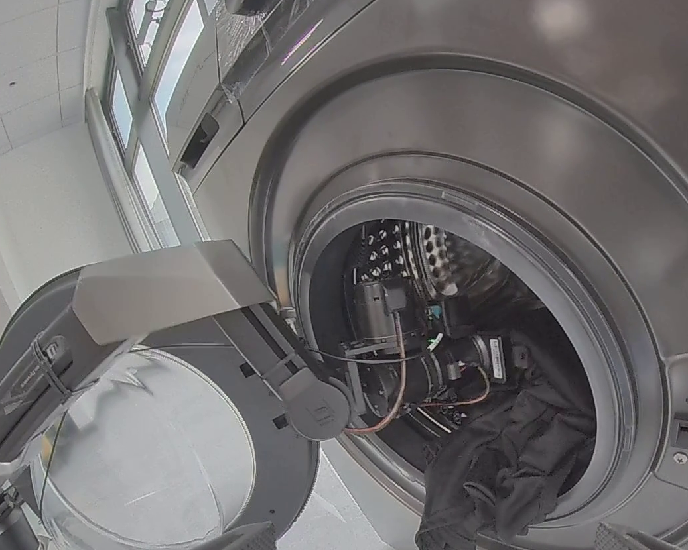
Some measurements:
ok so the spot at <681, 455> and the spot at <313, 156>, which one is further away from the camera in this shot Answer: spot at <313, 156>
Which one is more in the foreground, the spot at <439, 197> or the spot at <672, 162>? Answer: spot at <672, 162>
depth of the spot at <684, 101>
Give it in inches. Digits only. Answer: 3.2
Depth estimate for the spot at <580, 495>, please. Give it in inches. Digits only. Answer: 6.8
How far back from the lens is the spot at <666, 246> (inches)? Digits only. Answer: 4.1
